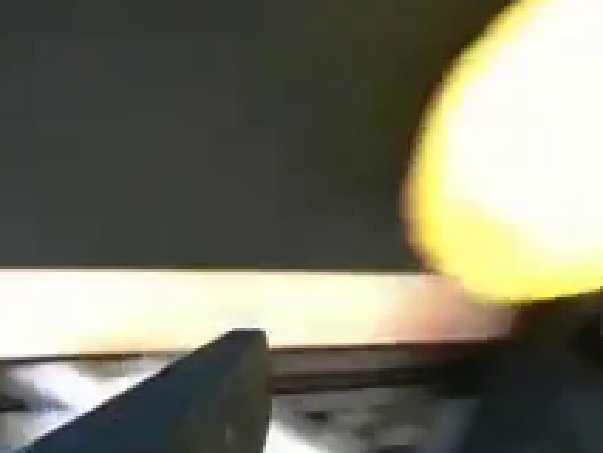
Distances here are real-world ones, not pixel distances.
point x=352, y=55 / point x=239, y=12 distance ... 2.3cm.
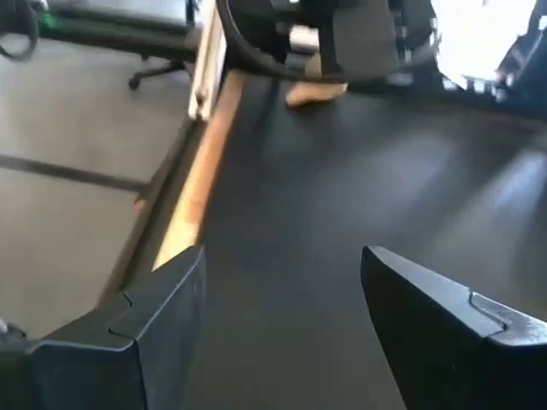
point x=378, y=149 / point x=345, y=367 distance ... 22.9cm.
